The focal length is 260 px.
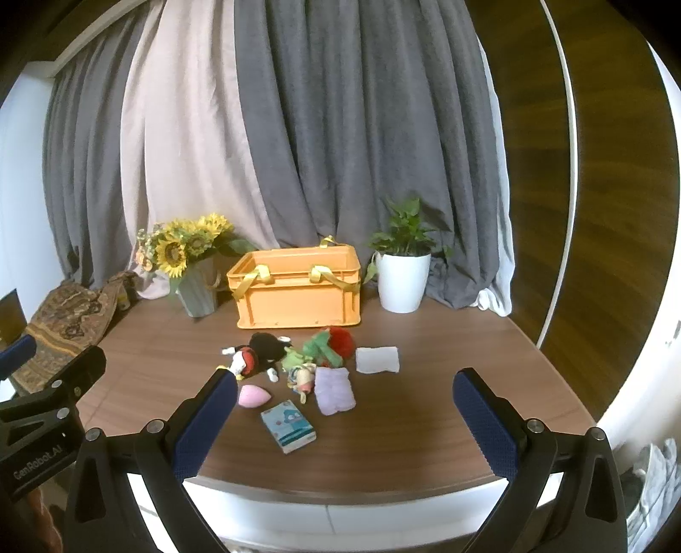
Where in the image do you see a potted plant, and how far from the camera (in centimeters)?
[402,272], 58.8 centimeters

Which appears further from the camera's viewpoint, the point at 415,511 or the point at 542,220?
the point at 542,220

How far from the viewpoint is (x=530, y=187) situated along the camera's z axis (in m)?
0.455

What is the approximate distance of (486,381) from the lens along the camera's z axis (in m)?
0.407

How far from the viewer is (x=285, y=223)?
2.352 feet

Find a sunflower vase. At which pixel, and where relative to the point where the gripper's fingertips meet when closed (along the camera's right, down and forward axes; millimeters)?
(191, 272), offset (-380, -85, 439)

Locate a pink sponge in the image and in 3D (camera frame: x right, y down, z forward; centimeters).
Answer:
[253, 397], at (-14.3, 16.4, 37.0)

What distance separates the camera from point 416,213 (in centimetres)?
60.5

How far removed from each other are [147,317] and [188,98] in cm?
66.8

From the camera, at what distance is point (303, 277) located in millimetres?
537

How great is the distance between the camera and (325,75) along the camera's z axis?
0.527 m

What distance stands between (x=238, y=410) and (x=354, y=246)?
0.507 meters

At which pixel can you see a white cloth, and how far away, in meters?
(378,360), 0.480 meters

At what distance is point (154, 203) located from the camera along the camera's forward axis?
61.4 centimetres

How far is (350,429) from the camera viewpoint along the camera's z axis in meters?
0.343

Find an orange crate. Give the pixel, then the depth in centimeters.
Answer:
(298, 289), 55.0 centimeters

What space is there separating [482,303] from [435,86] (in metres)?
0.579

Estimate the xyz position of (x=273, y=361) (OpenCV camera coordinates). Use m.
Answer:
(-0.137, 0.133, 0.477)

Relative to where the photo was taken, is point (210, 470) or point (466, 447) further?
point (466, 447)

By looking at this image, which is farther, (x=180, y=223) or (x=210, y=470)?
(x=180, y=223)

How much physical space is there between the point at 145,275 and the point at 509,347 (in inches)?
44.11

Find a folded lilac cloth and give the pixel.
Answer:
[334, 389]

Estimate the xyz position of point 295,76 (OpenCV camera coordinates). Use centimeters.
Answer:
(-12.6, -55.0, 49.1)
